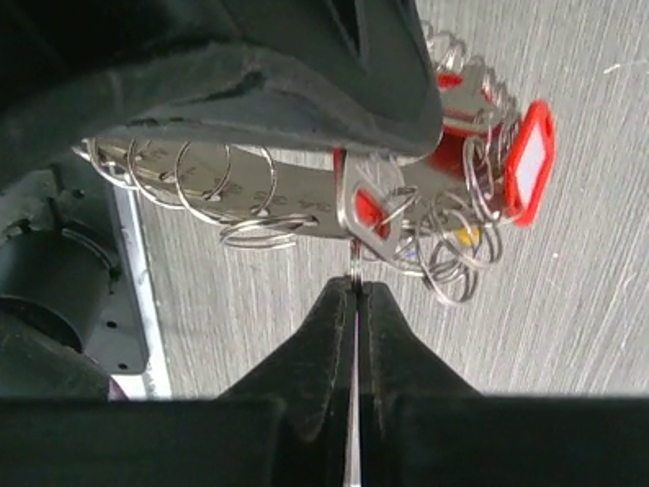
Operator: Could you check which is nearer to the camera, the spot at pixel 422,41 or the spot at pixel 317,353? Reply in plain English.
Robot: It looks like the spot at pixel 317,353 is nearer.
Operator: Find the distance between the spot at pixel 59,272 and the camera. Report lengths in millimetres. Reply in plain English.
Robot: Approximately 334 mm.
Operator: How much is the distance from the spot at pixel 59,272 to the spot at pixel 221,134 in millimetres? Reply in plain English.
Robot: ~271 mm
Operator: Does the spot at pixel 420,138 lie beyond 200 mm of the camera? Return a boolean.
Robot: False
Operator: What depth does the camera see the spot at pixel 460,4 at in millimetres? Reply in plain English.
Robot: The spot at pixel 460,4 sits about 281 mm away.
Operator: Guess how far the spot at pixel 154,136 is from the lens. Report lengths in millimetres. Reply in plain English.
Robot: Roughly 89 mm.
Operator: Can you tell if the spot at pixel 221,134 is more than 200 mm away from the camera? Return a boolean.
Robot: False
